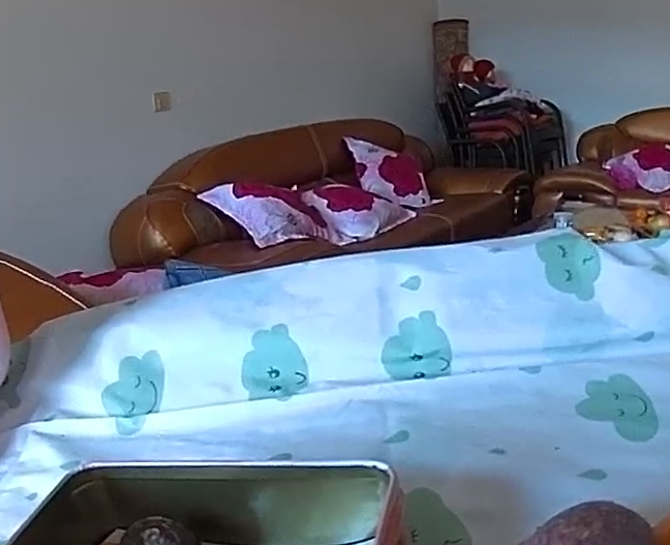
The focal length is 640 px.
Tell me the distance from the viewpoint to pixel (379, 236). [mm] 2545
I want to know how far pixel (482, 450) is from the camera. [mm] 296
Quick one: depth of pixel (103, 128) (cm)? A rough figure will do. 249
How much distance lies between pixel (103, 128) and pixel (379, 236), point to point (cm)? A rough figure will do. 125
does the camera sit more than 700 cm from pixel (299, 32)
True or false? false
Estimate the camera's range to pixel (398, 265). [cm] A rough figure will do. 43
